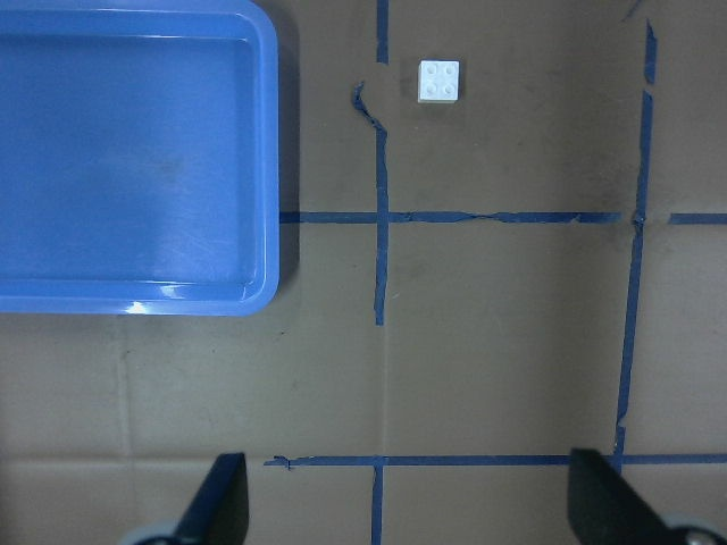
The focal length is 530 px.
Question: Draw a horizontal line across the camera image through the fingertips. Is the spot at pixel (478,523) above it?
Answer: No.

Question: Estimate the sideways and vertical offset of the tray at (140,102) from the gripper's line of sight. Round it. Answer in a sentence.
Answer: Jog 21cm left and 17cm up.

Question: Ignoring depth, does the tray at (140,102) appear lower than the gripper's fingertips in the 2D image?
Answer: No.

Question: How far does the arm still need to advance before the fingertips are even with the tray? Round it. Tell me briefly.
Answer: About 32cm.

